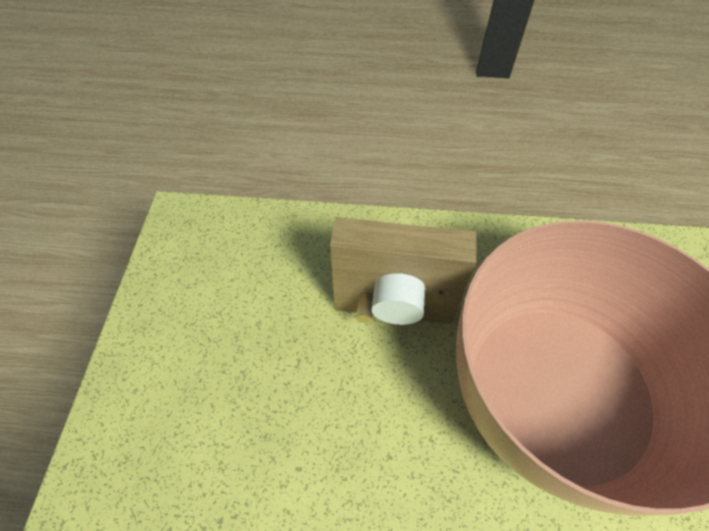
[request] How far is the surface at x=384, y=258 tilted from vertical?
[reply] 0 degrees
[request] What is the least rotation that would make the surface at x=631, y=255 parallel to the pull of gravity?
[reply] 5 degrees
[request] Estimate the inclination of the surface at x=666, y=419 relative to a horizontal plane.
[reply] 62 degrees
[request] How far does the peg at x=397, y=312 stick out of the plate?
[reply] 2.9 cm
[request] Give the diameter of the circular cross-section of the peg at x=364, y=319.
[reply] 1.7 cm
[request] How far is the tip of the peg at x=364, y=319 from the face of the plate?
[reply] 2.7 cm
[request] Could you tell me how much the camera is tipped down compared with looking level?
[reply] 58 degrees
